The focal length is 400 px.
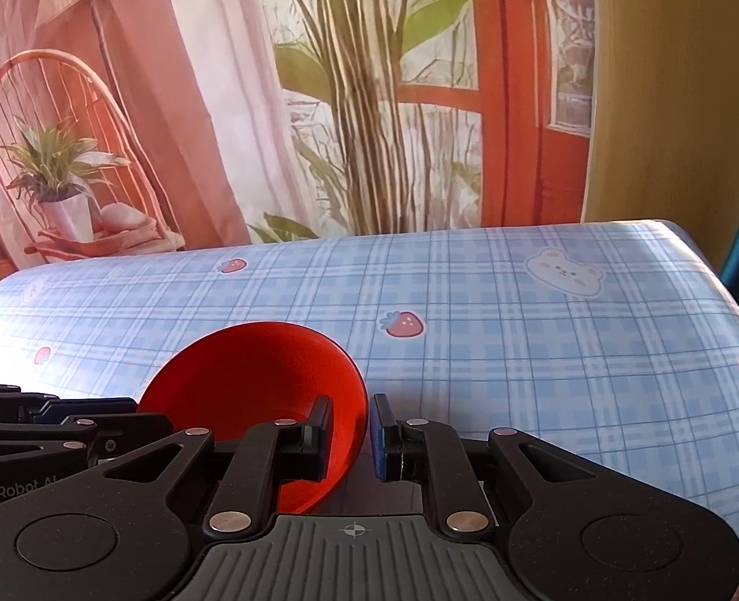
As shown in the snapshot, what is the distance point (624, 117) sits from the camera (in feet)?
1.000

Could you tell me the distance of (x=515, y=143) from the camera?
0.341 meters

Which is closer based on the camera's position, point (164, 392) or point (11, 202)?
point (164, 392)

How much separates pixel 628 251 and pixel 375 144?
0.866 ft

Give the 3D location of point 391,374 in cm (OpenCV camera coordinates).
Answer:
(1.4, 4.6, 25.1)

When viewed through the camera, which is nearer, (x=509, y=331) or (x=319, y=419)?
(x=319, y=419)

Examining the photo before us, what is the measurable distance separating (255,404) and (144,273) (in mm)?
279

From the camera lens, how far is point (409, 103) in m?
0.347

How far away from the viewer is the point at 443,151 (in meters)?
0.369

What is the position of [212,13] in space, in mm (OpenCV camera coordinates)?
(-150, -285, 302)

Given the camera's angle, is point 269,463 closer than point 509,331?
Yes

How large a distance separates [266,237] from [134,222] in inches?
8.62

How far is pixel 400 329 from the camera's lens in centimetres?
28.0

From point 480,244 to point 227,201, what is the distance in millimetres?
313

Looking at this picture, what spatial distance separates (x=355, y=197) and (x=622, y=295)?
293 mm

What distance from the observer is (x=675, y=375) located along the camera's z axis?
0.207 meters

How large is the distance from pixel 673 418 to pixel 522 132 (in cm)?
27.2

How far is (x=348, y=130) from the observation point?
0.380 m

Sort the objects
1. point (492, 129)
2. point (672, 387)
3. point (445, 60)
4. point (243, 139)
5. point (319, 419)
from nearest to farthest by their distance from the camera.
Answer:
point (319, 419), point (672, 387), point (445, 60), point (492, 129), point (243, 139)

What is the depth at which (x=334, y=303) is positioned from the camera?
31.0 centimetres

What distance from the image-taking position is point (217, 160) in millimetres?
433

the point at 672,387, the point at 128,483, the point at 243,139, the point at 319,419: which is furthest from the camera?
the point at 243,139

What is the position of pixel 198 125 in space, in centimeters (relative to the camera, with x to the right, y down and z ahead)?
(-19.2, -20.1, 40.1)
